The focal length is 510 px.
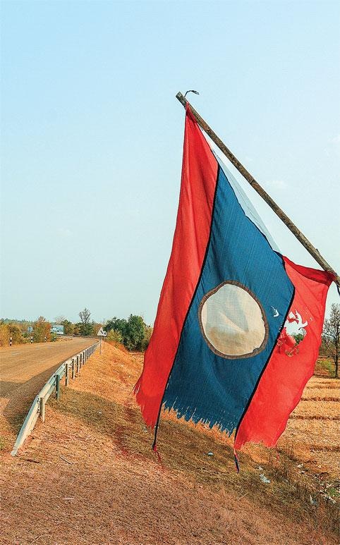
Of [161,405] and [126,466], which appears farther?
[126,466]

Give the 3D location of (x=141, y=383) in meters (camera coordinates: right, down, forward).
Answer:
(-0.34, 1.33, 6.18)

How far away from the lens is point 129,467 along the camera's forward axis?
28.1 feet

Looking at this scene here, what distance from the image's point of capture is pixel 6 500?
614 cm

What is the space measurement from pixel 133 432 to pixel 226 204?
716 centimetres

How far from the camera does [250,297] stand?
19.6ft

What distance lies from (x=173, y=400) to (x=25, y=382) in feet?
36.6

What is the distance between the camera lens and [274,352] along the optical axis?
5.98 metres

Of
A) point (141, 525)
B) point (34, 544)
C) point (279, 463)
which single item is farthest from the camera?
point (279, 463)

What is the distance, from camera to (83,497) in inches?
265

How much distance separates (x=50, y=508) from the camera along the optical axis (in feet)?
20.0

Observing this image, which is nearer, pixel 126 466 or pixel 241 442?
pixel 241 442

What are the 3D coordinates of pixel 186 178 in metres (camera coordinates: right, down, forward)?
(0.21, -1.16, 6.36)

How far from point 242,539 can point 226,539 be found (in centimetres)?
22

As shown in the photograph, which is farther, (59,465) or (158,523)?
(59,465)

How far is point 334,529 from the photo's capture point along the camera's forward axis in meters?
8.46

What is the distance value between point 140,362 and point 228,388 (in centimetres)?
4249

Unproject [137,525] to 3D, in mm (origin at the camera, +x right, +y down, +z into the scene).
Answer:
(-392, 3023, 6129)

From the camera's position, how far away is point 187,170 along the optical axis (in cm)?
638

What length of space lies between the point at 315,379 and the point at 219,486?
43.3 metres

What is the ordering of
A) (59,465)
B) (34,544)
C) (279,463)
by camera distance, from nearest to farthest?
1. (34,544)
2. (59,465)
3. (279,463)

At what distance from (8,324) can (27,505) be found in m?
47.8

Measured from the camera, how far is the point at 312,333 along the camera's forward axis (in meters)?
6.13
